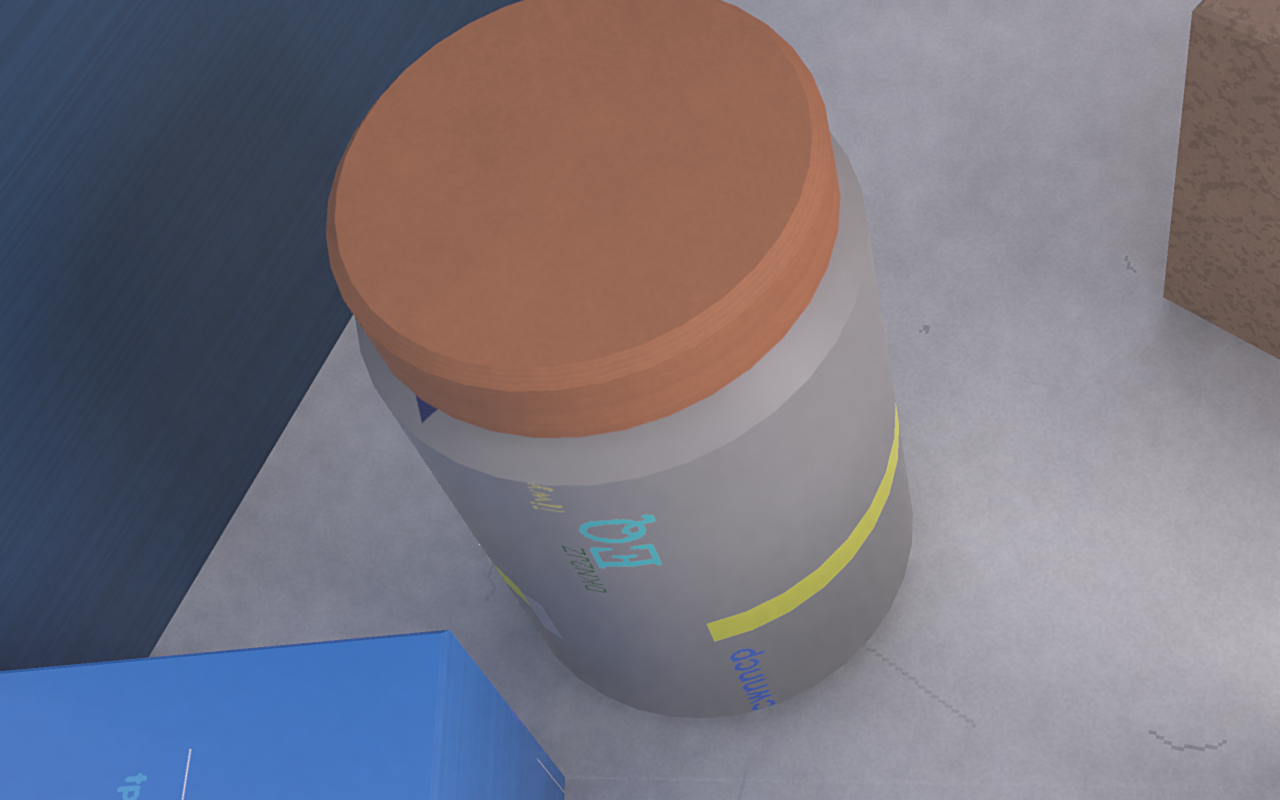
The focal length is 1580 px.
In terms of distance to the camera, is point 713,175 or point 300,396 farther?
point 300,396

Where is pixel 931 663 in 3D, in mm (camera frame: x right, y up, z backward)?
(50, -45, -270)

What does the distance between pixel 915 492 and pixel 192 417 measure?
13.6cm

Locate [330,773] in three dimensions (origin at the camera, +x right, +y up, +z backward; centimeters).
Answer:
(-4.1, -5.0, -21.1)

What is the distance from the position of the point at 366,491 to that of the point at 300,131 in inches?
2.82

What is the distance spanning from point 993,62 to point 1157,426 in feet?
0.31

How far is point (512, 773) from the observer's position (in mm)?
242

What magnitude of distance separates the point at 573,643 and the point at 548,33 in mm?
97

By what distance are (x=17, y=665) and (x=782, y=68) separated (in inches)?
6.66

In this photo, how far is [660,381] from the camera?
18.7 cm

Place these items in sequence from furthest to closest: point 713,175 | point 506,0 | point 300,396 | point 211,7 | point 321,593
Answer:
1. point 506,0
2. point 300,396
3. point 321,593
4. point 211,7
5. point 713,175

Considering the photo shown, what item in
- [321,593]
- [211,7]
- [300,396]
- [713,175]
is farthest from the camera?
[300,396]

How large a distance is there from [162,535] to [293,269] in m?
0.06

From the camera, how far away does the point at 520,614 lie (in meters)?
0.29

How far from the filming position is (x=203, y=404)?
30.1cm

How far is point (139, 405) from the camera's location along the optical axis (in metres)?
0.28

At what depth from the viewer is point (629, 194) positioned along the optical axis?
196 millimetres

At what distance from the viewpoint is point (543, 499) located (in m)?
0.20

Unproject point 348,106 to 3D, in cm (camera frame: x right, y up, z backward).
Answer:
(-5.9, 5.9, -31.9)

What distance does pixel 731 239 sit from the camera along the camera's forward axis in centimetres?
18.9

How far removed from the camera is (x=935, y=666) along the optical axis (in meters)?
0.27

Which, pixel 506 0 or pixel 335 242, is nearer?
pixel 335 242
